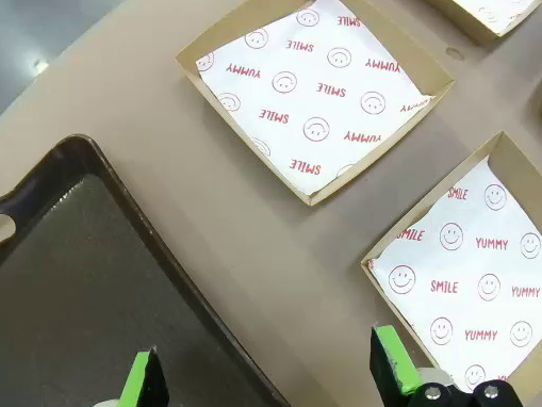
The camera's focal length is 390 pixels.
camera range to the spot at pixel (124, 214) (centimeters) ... 26.1
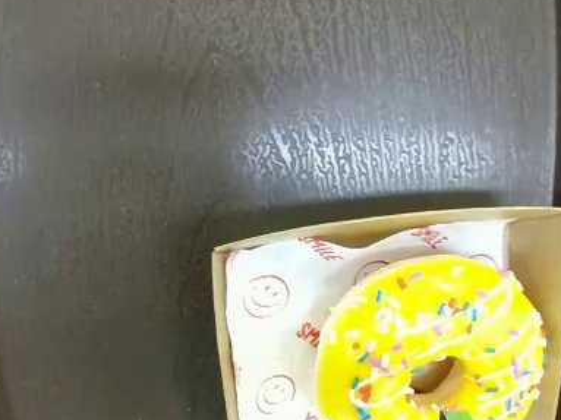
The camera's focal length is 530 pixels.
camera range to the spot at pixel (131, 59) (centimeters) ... 19.1
